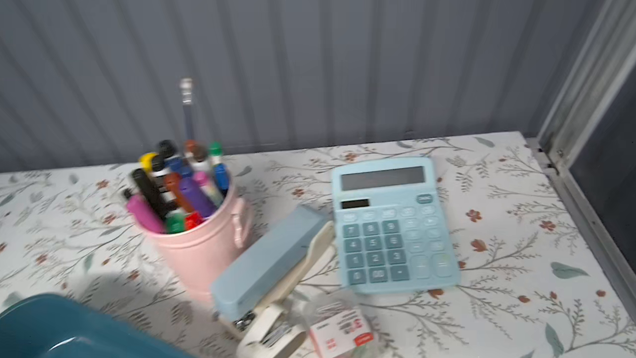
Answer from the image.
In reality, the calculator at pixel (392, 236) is 4.6 inches wide.
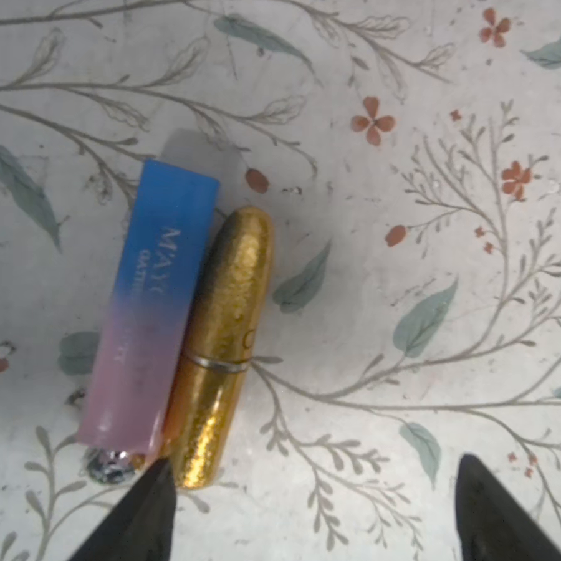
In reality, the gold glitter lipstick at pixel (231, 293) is 0.7 inches wide.
